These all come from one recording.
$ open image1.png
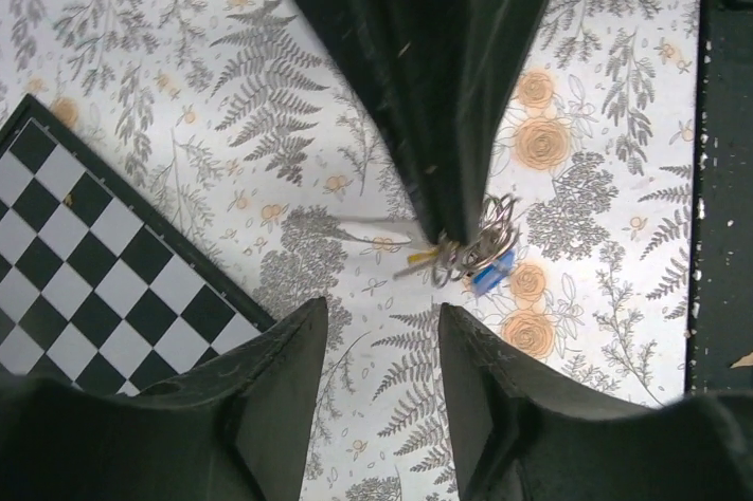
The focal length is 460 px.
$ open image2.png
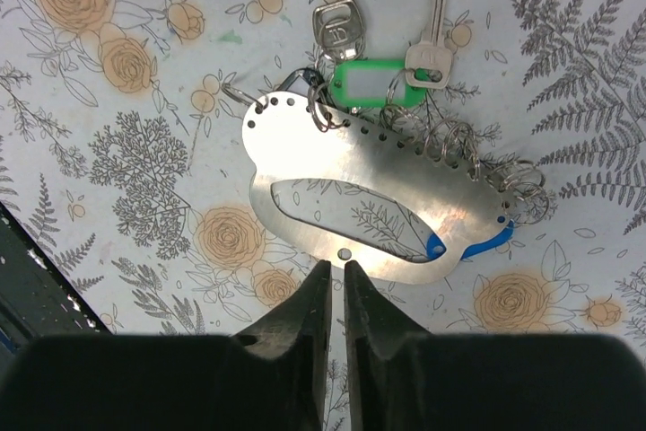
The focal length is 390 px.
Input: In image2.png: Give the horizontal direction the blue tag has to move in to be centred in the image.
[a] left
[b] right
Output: a
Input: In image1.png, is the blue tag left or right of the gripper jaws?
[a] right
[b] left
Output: a
